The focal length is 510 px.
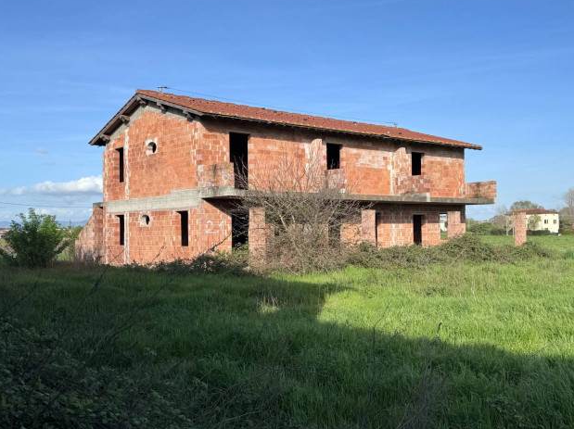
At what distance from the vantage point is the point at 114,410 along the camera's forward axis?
353cm

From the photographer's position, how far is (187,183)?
58.7 feet

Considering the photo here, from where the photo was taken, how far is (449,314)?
905 centimetres

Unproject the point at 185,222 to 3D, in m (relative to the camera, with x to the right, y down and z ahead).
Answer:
(-3.92, 0.32, 19.92)

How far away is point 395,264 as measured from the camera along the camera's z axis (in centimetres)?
1641

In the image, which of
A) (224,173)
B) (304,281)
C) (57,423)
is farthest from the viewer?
(224,173)

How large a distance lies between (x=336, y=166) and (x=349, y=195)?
4.50 meters

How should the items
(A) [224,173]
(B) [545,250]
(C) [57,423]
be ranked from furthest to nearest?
1. (B) [545,250]
2. (A) [224,173]
3. (C) [57,423]

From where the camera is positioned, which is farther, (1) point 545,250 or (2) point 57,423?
(1) point 545,250

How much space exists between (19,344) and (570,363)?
19.8 ft

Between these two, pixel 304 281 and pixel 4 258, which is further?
pixel 4 258

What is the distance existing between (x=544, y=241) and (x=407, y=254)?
35.2 m

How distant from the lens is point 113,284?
12.3 meters

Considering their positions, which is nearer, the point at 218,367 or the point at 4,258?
the point at 218,367

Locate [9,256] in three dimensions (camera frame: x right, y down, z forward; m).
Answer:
(-10.05, 1.51, 18.57)

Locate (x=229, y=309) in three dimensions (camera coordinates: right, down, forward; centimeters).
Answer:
(-109, 181, 973)

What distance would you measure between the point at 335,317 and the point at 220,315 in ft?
6.63

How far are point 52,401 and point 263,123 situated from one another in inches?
635

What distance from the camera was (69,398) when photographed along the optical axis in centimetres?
325

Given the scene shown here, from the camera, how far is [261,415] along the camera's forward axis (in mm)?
4805

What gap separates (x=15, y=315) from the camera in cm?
810

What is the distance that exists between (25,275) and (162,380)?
35.2 feet

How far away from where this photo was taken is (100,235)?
22.8 meters
